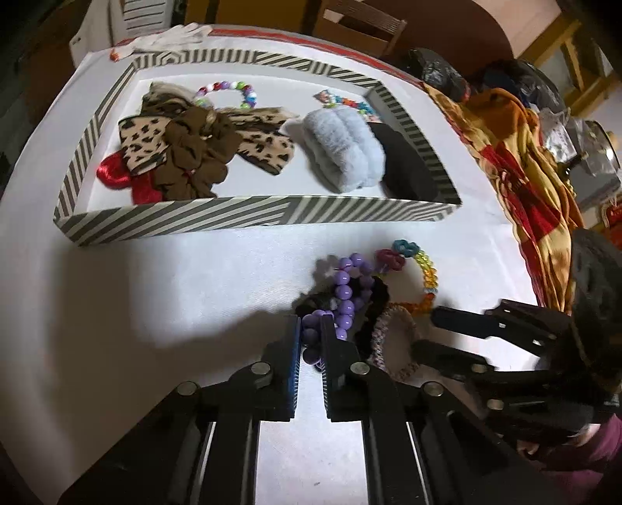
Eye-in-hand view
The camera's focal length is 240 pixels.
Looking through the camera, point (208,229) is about 142 mm away.
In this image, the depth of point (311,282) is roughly 156 mm.
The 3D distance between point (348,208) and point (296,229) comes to 39 mm.
